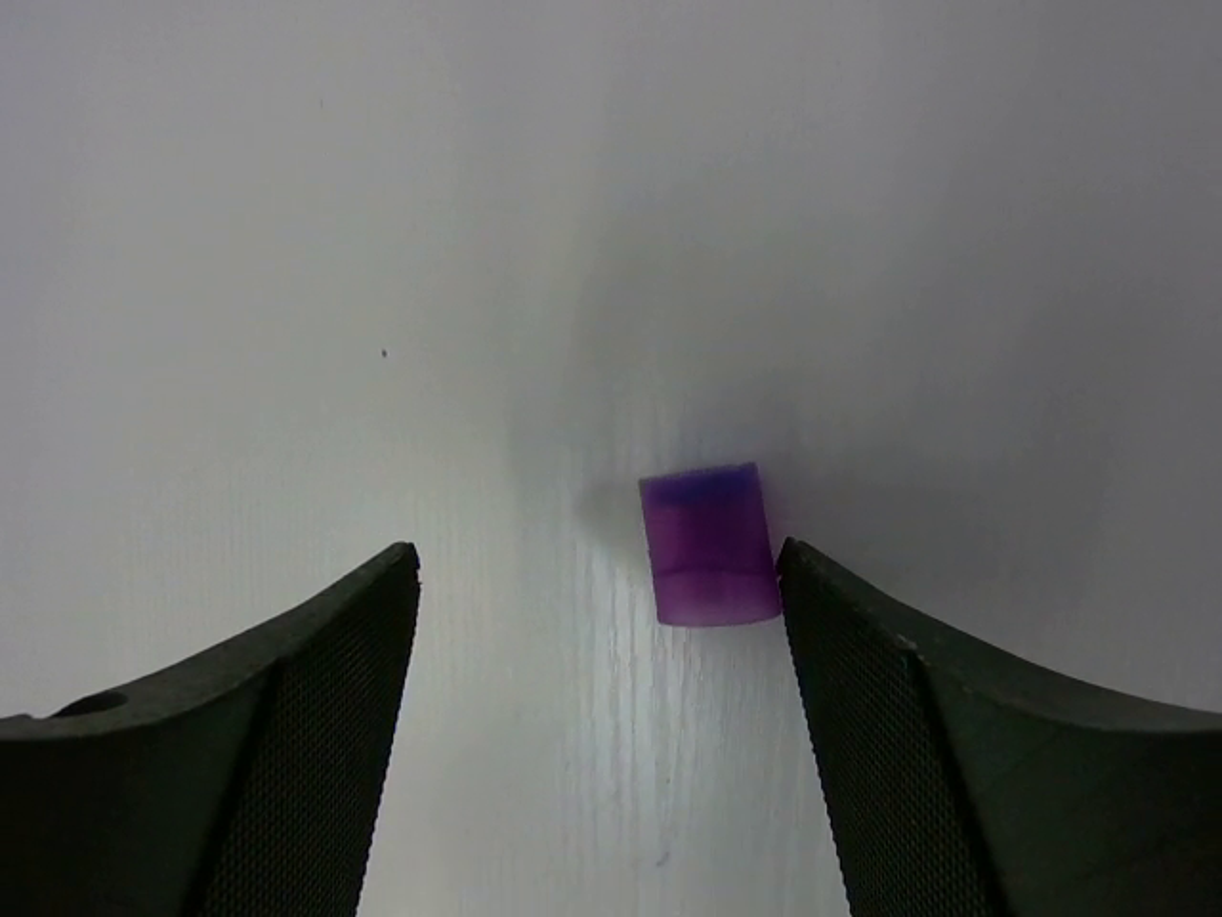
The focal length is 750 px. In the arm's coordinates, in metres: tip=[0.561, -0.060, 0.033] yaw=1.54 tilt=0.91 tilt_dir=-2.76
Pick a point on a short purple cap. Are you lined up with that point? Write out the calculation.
Short purple cap: at (707, 526)
Where the gripper would land, going straight down: (645, 546)
Offset right in the picture ≈ 0.020 m
Offset up in the picture ≈ 0.008 m
Picture right, in the arm's axes = (cos(yaw), sin(yaw)) = (cos(1.54), sin(1.54)) = (0.031, 1.000)
Picture up, in the arm's axes = (-sin(yaw), cos(yaw)) = (-1.000, 0.031)
Move = offset right · picture right + offset up · picture up = 0.020 · (0.031, 1.000) + 0.008 · (-1.000, 0.031) = (-0.007, 0.020) m
Target = tip + move = (0.561, -0.060) + (-0.007, 0.020) = (0.554, -0.040) m
Distance to move = √((-0.007)² + 0.020²) = 0.021 m
Lined up (within 0.02 m)? 0.021 ≥ 0.02, so no
